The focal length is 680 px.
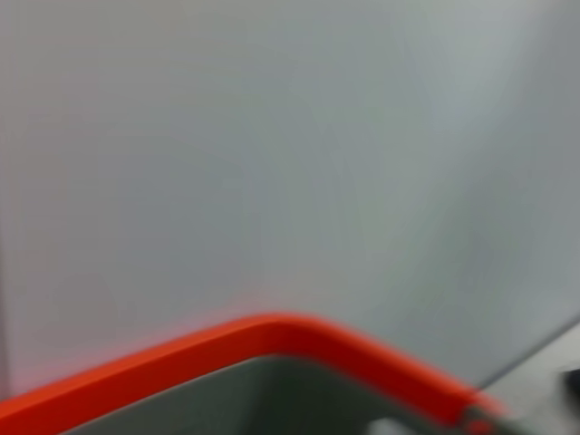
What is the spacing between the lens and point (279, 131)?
1.147 feet

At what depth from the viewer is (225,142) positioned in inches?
12.85

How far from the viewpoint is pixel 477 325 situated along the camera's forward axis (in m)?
0.617

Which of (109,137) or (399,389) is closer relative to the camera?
(109,137)

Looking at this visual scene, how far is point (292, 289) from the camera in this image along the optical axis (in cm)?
40.3

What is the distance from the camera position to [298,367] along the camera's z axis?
1.267ft

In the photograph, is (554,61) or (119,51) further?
(554,61)

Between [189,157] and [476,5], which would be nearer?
[189,157]

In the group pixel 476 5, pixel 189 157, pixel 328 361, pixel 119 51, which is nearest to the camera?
pixel 119 51

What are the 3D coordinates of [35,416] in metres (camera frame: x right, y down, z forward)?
(-0.108, 0.085, 0.292)

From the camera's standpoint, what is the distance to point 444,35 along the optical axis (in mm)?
426

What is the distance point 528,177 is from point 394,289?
18.4cm

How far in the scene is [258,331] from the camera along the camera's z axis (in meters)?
0.372

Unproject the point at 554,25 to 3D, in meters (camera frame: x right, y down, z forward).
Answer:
(0.203, -0.148, 0.527)

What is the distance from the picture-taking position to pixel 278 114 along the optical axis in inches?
13.59

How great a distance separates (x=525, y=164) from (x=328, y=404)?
0.980 ft

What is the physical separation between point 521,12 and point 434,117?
110 mm

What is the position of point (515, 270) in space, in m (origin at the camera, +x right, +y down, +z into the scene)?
(0.213, 0.050, 0.636)

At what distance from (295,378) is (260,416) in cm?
3.0

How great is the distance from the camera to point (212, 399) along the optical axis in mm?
364

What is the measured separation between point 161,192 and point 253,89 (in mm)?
67

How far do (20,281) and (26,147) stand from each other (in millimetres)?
55

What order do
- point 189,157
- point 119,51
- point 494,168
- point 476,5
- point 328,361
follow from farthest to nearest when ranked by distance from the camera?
point 494,168 > point 476,5 > point 328,361 > point 189,157 > point 119,51
